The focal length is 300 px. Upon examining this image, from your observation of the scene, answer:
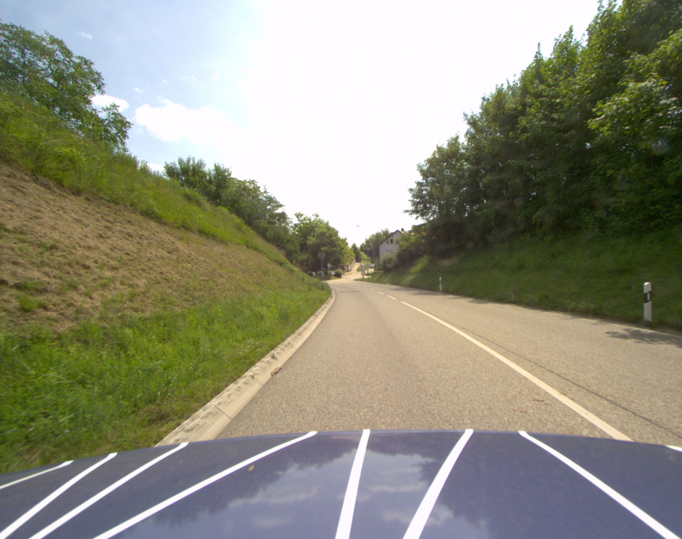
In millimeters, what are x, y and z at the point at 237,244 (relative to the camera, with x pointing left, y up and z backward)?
(5752, 1351, -17926)

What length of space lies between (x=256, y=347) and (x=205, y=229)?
9.74 meters

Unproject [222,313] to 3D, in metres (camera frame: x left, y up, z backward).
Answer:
(2.72, -1.03, -7.38)

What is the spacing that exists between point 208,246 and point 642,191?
16.4 m

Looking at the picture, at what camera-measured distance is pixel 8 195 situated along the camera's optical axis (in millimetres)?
5943

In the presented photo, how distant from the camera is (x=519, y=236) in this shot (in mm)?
19123

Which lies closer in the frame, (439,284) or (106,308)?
(106,308)

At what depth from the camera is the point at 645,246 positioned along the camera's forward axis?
9304mm

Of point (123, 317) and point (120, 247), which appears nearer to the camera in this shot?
point (123, 317)

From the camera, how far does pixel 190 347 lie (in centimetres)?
519

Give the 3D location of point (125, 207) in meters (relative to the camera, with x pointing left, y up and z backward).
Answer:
(6.21, 1.77, -9.54)

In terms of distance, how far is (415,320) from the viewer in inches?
402

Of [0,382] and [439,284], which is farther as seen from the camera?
[439,284]

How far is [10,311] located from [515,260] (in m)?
18.3

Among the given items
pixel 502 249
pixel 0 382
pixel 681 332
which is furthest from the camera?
pixel 502 249

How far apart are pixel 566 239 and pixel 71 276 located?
59.5 ft

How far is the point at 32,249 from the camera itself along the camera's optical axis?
16.9 ft

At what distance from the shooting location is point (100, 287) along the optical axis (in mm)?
5526

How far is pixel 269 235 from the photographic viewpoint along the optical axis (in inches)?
1485

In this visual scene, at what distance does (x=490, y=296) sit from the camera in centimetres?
1545

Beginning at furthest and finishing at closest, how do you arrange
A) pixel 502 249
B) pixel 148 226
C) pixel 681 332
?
pixel 502 249, pixel 148 226, pixel 681 332

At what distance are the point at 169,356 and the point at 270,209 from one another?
141 ft

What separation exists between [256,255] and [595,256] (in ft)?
58.2
